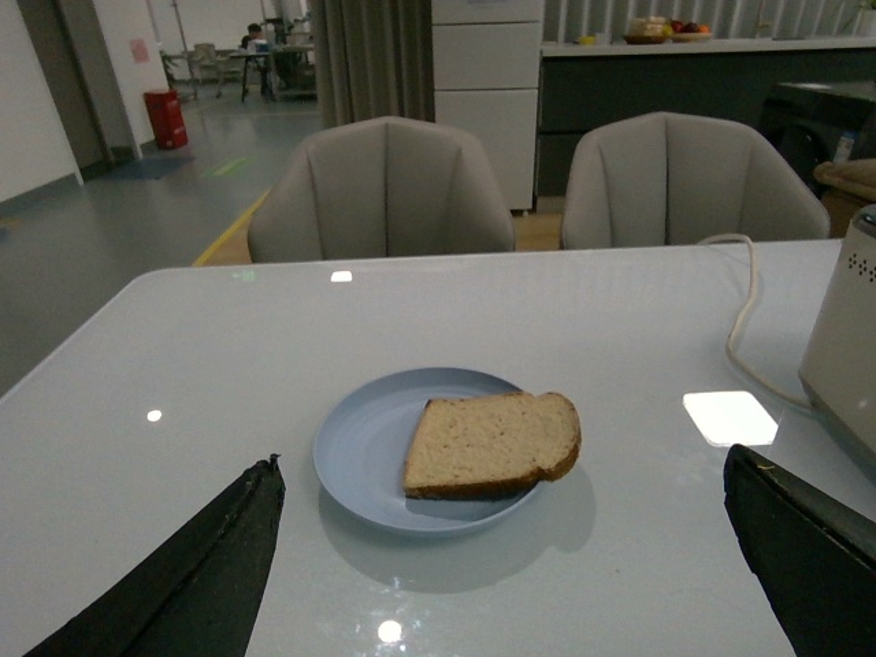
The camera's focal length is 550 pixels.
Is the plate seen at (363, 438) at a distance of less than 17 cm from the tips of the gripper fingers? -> No.
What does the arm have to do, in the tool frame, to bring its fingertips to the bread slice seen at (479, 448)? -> 2.4 cm to the right / 22.1 cm down / 25.0 cm forward.
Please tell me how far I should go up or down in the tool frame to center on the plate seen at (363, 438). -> 24.7 cm down.
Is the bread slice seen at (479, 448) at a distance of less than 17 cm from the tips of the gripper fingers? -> No.
